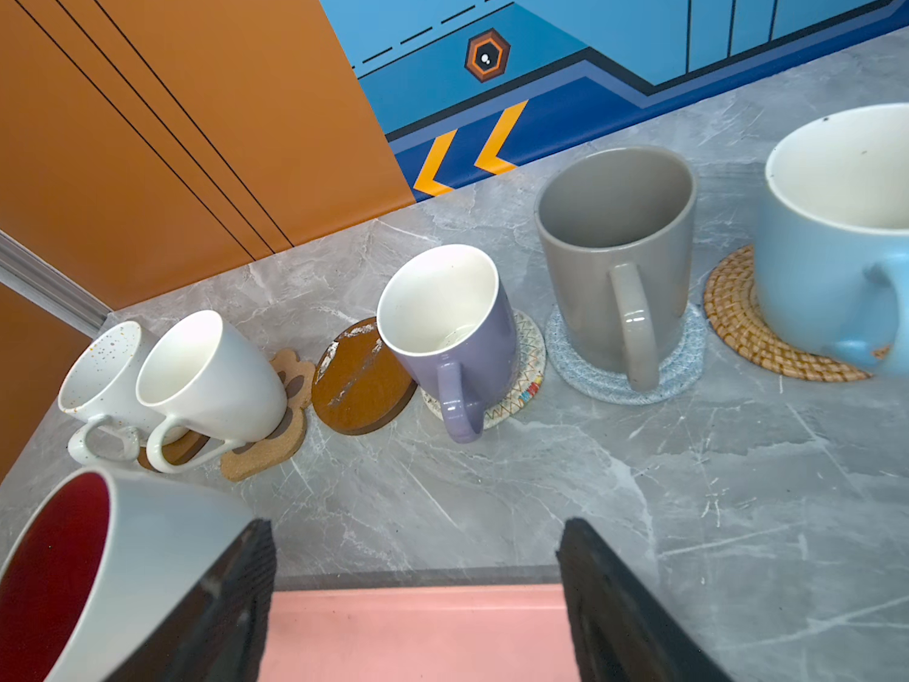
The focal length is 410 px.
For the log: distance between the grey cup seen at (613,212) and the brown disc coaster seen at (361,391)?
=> 23.6 cm
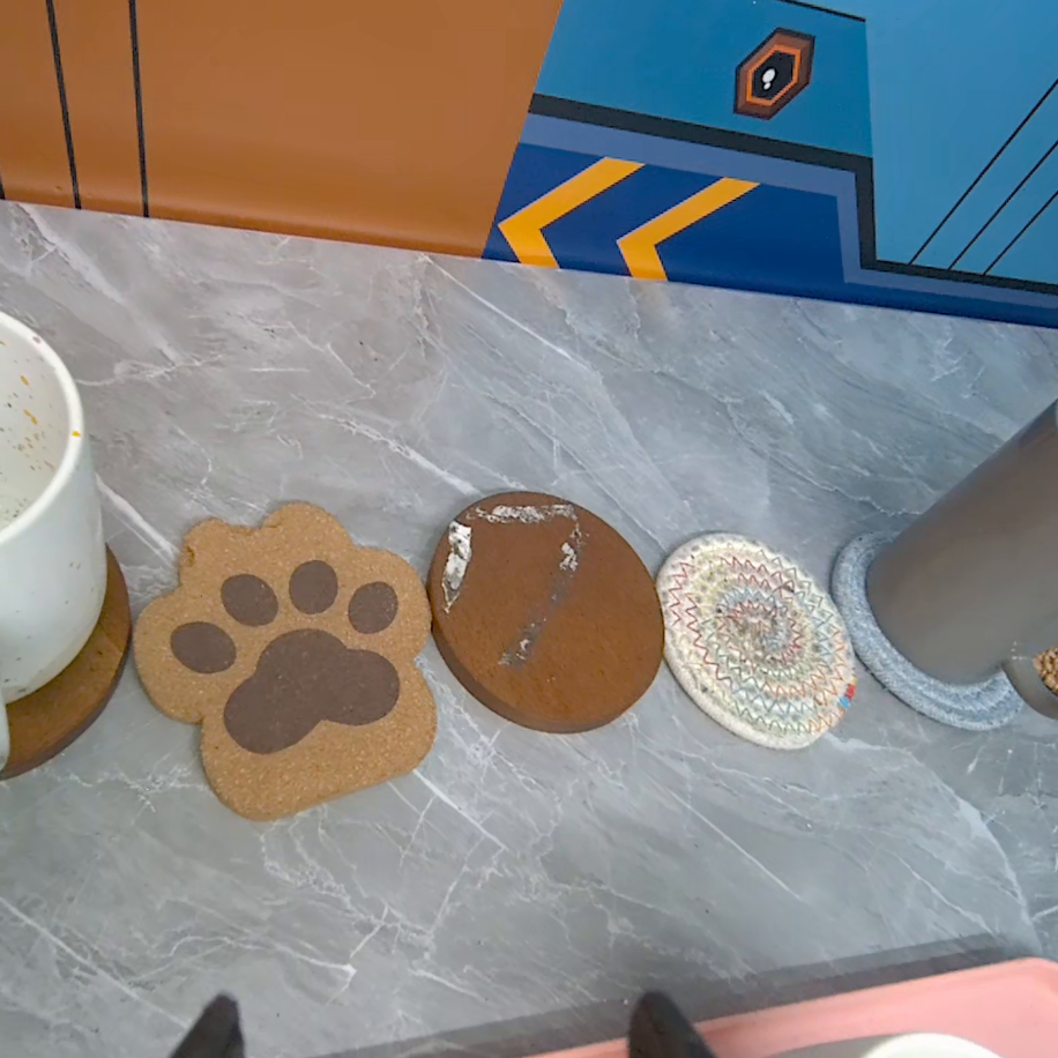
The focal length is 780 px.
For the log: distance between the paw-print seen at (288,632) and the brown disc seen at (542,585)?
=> 11.3 cm
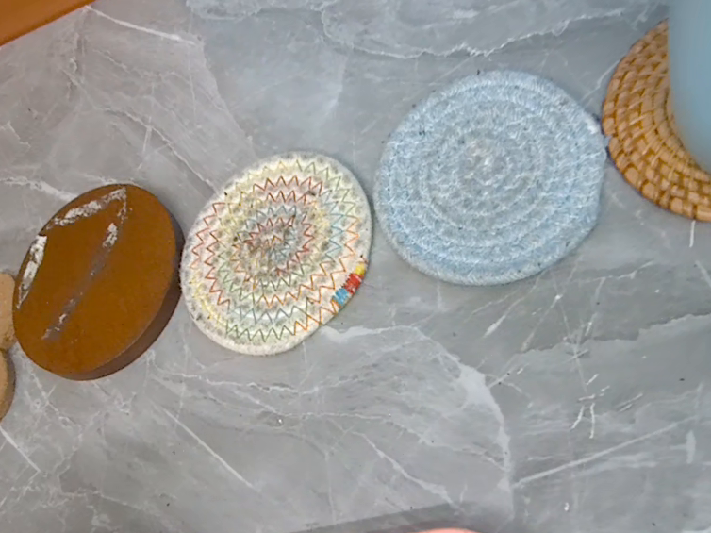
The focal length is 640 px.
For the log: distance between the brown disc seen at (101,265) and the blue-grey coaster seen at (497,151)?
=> 21.7 cm
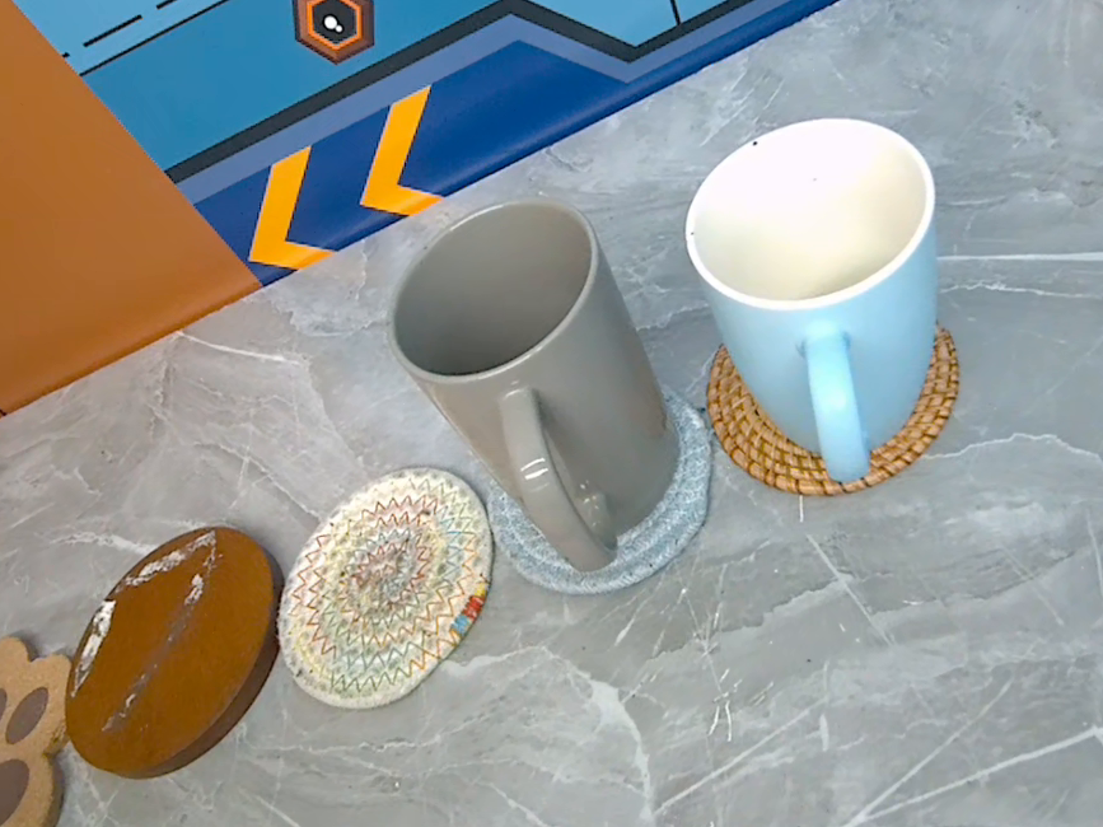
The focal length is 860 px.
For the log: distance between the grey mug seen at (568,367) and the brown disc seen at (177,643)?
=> 24.8 cm
